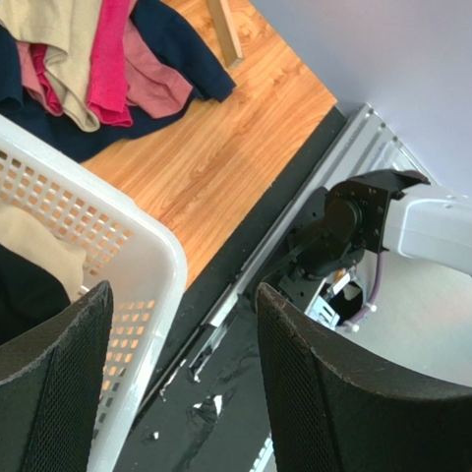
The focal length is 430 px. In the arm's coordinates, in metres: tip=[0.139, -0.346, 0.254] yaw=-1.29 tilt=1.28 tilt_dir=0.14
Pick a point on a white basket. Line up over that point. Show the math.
White basket: at (24, 174)
Spot straight below the gripper: (58, 357)
Error right in the image ≈ -0.052 m
Error up in the image ≈ 0.118 m
Image right, in the arm's axes = (cos(yaw), sin(yaw)) = (cos(-1.29), sin(-1.29)) = (0.277, -0.961)
Image up, in the arm's axes = (-sin(yaw), cos(yaw)) = (0.961, 0.277)
Move = error right × image right + error up × image up = -0.052 × (0.277, -0.961) + 0.118 × (0.961, 0.277) = (0.099, 0.083) m
New position = tip + move = (0.139, -0.346) + (0.099, 0.083) = (0.238, -0.263) m
Length of the move = √(0.099² + 0.083²) = 0.129 m
Lined up before the move (within 0.02 m)? 0.129 ≥ 0.02, so no
